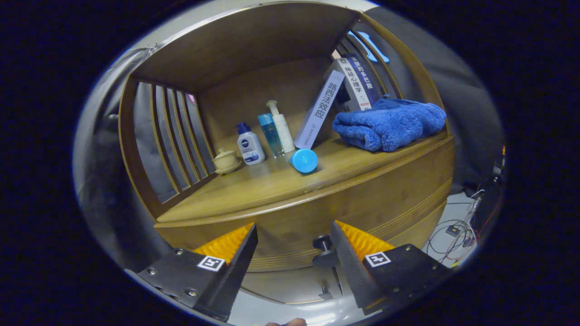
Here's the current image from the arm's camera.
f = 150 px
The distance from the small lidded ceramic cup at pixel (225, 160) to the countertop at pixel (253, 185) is 251 mm.
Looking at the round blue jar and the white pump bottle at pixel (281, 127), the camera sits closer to the round blue jar.
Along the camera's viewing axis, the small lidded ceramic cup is 411 mm out.
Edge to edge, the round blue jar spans 36 mm.
